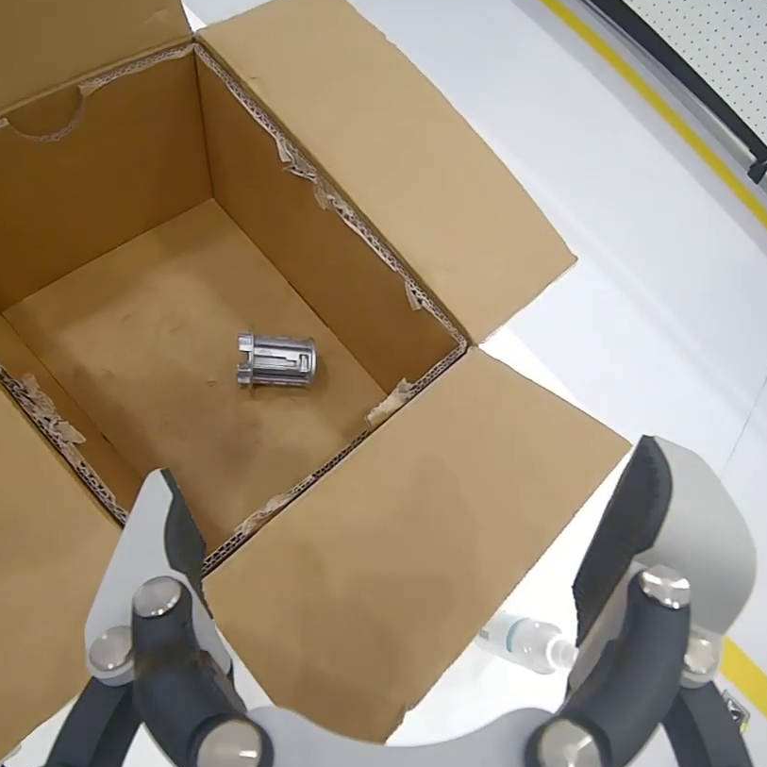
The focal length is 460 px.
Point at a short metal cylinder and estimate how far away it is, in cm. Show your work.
Location: (272, 360)
Edges: (241, 359), (316, 359)
Size in the image = 316 − 241 = 75 px
Actual size ≈ 6.3 cm
Distance from the camera = focal length × actual size / size in the image = 460 × 6.3 / 75 = 38.6 cm
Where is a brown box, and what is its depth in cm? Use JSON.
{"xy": [100, 191], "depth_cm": 35.7}
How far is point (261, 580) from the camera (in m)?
0.23
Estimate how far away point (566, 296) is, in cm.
132.7
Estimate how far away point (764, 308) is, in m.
1.60
